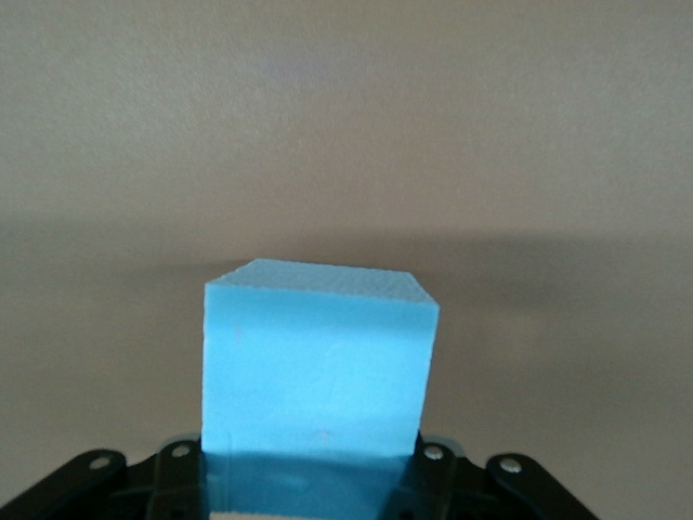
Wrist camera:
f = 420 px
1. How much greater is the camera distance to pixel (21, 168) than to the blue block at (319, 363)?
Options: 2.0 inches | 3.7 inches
2.0 inches
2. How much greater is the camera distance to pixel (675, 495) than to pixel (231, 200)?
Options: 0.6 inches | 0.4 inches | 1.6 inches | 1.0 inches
1.0 inches
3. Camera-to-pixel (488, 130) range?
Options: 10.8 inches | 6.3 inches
6.3 inches
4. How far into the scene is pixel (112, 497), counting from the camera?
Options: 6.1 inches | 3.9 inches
3.9 inches
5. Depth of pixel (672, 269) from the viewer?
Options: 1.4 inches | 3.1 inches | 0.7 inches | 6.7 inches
6.7 inches
